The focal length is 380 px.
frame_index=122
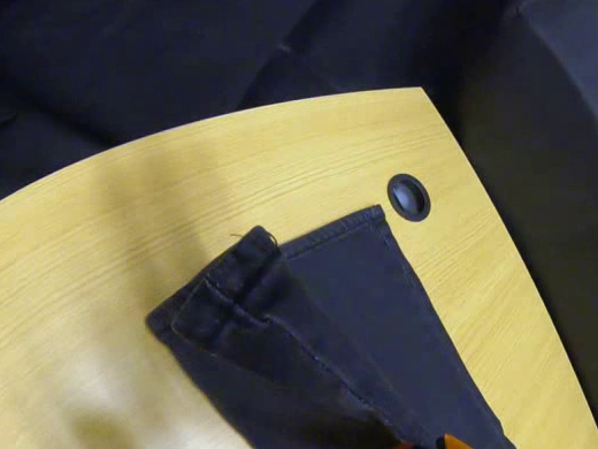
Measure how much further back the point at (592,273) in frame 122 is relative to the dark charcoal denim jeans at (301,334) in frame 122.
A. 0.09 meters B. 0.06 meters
A
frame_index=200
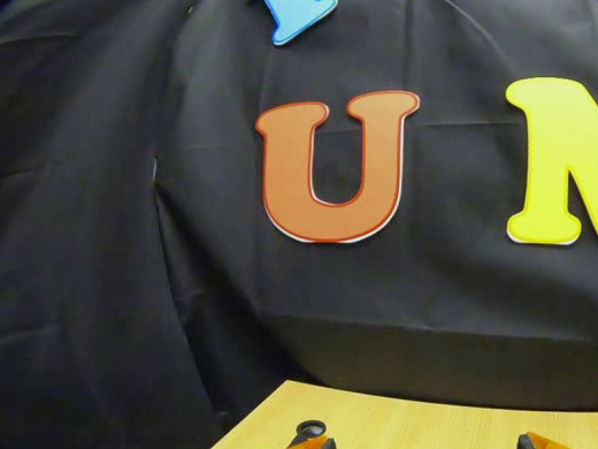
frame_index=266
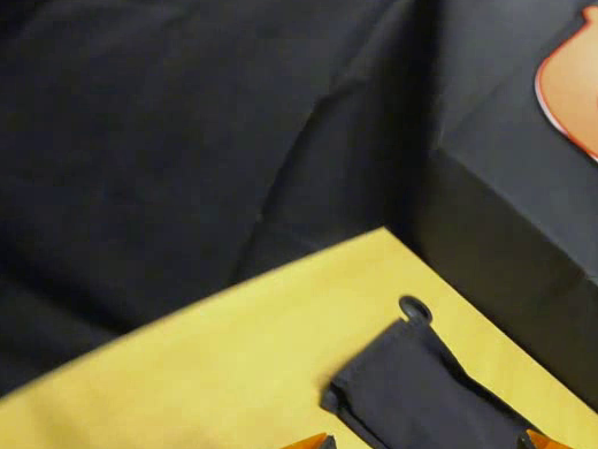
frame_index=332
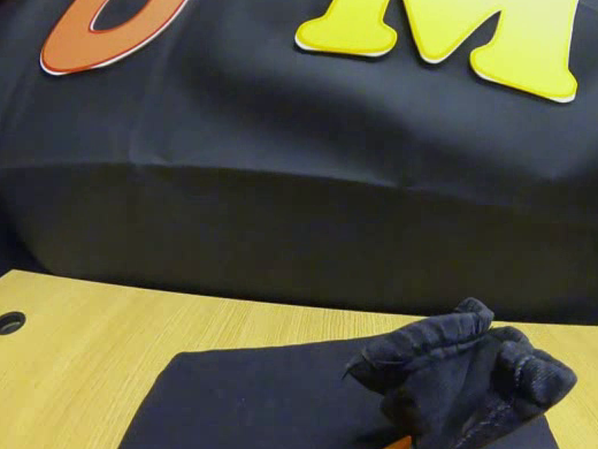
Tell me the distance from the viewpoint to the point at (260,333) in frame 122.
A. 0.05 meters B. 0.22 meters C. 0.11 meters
B
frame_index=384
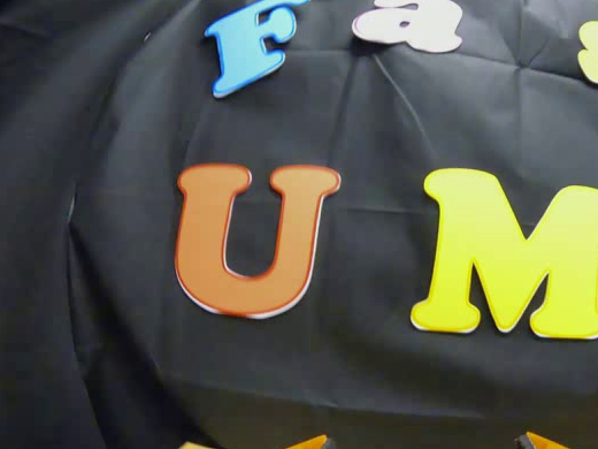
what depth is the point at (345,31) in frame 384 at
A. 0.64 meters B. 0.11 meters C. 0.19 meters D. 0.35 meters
A
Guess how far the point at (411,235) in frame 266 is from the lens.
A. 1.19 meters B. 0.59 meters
B
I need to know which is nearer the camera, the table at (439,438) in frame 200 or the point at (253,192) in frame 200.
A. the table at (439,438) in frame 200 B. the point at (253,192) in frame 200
A
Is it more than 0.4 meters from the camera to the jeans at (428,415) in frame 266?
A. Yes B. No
B
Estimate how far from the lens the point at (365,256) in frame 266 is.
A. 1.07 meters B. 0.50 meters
B
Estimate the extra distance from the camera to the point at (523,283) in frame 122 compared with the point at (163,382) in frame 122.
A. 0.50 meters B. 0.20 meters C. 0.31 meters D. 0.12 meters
B
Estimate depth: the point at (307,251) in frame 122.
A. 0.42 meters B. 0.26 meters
B
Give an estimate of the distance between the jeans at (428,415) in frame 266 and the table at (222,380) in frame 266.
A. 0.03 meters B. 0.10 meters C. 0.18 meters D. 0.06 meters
C
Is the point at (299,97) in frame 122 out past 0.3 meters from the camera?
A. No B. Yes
B
